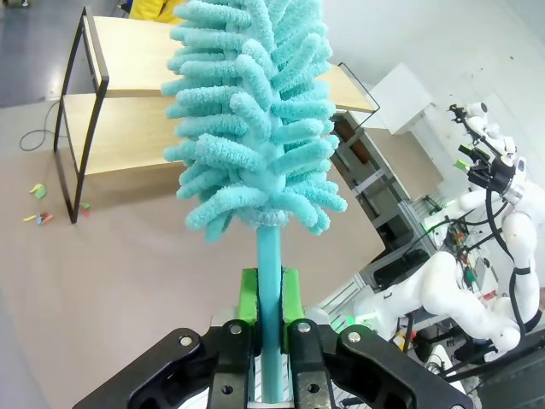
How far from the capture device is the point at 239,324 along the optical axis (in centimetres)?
11.3

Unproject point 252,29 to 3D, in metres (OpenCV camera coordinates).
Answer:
(-0.008, -0.070, 0.110)

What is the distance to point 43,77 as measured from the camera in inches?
59.07

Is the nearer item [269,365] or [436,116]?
[269,365]

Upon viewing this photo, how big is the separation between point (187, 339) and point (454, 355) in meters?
3.031

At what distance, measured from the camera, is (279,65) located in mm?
116

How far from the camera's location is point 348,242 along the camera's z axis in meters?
1.077

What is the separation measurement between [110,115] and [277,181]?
1.804ft

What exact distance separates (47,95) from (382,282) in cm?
277.4

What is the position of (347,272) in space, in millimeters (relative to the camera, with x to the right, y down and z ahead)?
(249, 226, 995)

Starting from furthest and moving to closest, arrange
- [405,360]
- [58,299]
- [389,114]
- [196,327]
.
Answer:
1. [389,114]
2. [196,327]
3. [58,299]
4. [405,360]

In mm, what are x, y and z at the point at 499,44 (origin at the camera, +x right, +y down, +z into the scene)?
(2798, -1982, 2713)

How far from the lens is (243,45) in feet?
0.350

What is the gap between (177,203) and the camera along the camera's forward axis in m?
0.725

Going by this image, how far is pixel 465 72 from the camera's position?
3.144 meters

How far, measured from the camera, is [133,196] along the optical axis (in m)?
0.658

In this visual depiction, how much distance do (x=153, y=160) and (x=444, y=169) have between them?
143.53 inches

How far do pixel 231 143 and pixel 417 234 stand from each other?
7.204ft

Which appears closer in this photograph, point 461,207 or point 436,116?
point 461,207

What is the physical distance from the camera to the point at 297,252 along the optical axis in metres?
0.896

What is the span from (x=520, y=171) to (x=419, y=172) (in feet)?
6.326

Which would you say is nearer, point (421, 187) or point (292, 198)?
point (292, 198)

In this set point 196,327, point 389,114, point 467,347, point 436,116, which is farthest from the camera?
point 436,116
